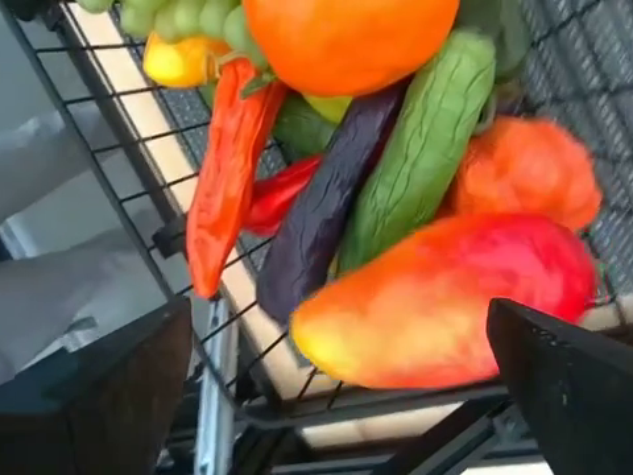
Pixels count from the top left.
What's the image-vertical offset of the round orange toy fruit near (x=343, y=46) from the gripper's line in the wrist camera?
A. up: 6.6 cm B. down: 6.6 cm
A
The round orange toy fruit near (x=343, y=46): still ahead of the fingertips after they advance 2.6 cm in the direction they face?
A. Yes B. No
A
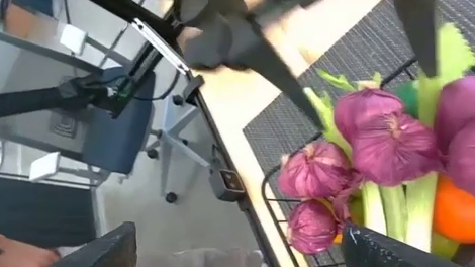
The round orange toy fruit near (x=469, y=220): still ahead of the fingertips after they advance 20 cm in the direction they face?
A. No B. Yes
A
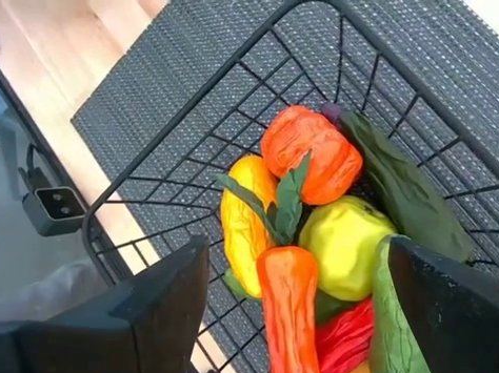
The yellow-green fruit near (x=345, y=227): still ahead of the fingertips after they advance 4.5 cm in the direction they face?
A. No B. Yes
B
